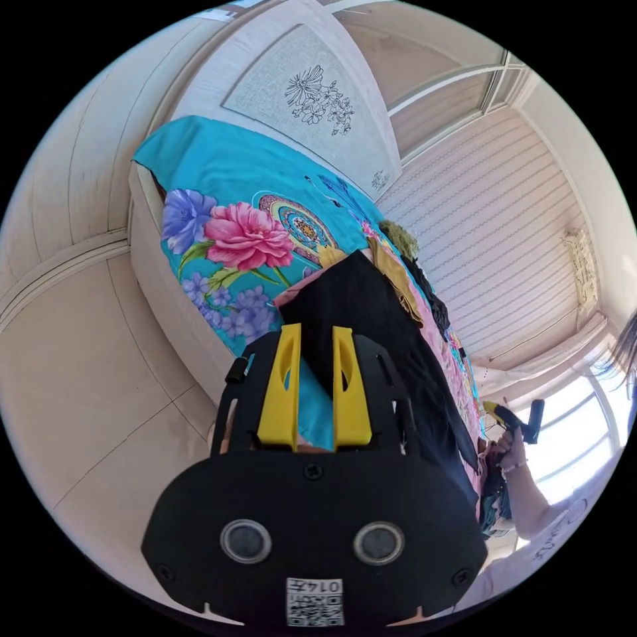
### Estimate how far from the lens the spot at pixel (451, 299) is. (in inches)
84.1 in

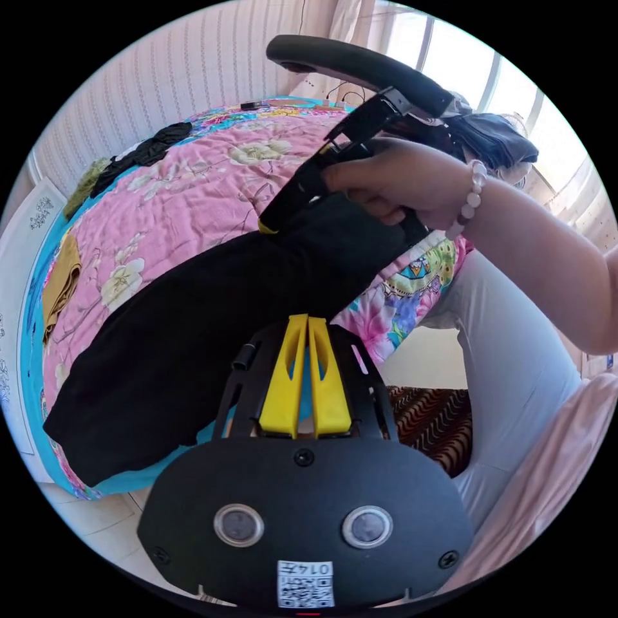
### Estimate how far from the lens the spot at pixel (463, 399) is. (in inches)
11.6 in

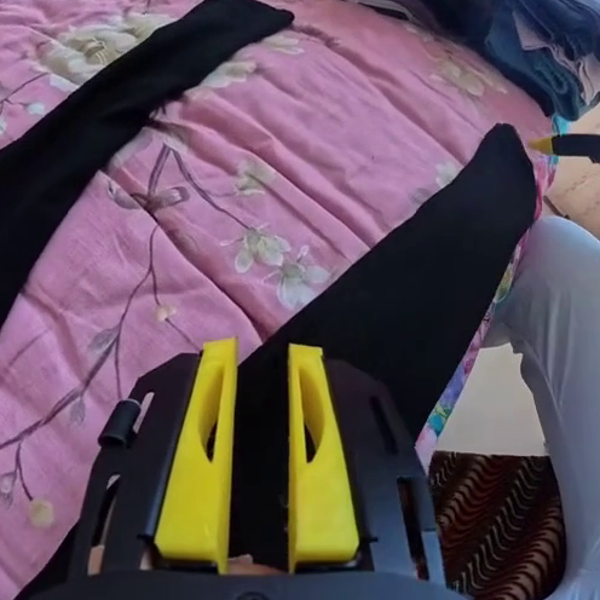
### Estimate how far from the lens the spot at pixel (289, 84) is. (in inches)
13.9 in

